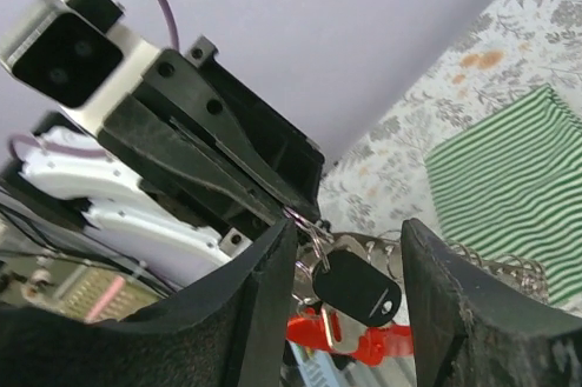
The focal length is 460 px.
If told to leave out the wider object, which of the dark key at column 354, row 287 or the green-striped cloth at column 524, row 187 would you keep? -> the dark key
If a list named the dark key at column 354, row 287 as the bulky one and the green-striped cloth at column 524, row 187 as the compact one, would the list contain an error? -> yes
A hand reaching in from which edge of the photo is less likely to knock the green-striped cloth at column 524, row 187, left or right? -> left
Where, right or left, would the green-striped cloth at column 524, row 187 be in a left-right mirrored copy of the picture? -> left
